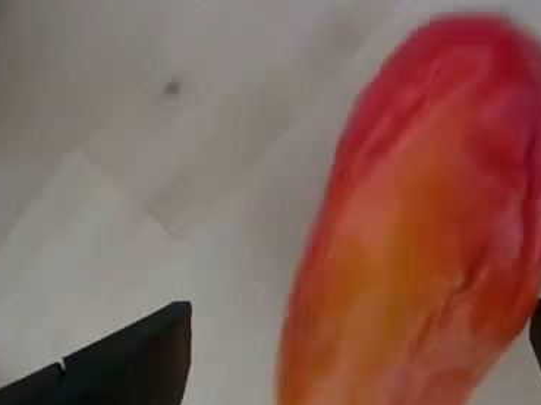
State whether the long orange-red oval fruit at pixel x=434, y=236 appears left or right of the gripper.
Right.
